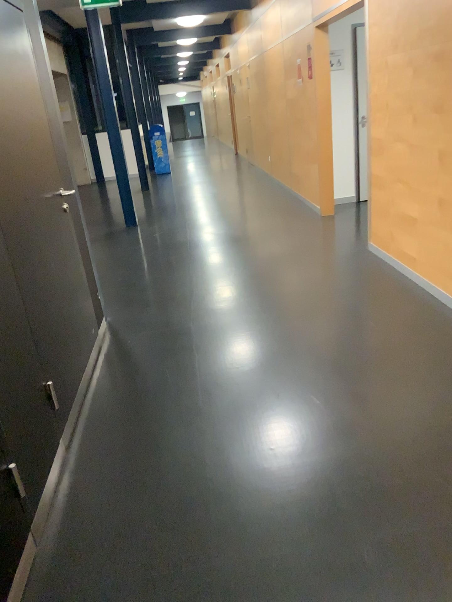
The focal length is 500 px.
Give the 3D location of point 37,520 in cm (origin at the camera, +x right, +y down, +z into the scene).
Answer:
(-68, 82, 181)

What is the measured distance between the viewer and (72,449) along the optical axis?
7.38ft

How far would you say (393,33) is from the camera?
11.4 feet

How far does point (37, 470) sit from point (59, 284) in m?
0.95

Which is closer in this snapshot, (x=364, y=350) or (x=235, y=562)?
(x=235, y=562)

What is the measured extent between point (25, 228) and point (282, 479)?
4.77 ft

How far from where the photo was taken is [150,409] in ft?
8.19

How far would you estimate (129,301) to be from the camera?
393cm

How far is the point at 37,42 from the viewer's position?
8.73ft

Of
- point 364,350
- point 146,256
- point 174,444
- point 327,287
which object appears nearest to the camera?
point 174,444

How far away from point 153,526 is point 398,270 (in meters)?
2.86

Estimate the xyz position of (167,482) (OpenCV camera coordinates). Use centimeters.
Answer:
(-23, 75, 199)

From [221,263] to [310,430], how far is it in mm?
2546

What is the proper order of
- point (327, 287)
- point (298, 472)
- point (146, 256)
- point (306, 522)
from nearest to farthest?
point (306, 522) → point (298, 472) → point (327, 287) → point (146, 256)

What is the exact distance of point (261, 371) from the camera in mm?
2717

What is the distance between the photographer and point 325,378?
259cm

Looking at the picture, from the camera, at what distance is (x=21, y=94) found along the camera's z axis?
7.09ft

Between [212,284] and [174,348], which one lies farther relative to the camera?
[212,284]

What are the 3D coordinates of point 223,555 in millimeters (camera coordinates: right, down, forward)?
(-4, 857, 1645)

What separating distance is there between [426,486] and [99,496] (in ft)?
4.06

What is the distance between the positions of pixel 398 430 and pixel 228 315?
1583 millimetres

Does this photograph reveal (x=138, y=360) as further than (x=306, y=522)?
Yes

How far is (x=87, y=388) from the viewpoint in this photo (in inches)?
107
